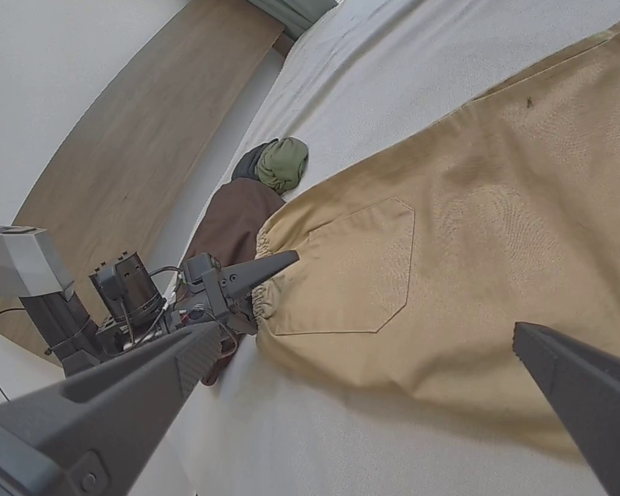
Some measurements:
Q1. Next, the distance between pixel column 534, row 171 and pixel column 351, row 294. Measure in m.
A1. Approx. 0.168 m

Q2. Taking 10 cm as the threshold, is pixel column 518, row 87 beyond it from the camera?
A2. Yes

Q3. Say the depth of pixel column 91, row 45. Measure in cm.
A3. Approx. 87.4 cm

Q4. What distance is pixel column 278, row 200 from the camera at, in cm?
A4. Approx. 51.8 cm

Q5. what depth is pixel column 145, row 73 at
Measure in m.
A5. Approx. 0.931 m

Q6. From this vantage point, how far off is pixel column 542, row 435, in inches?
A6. Approx. 4.9 in

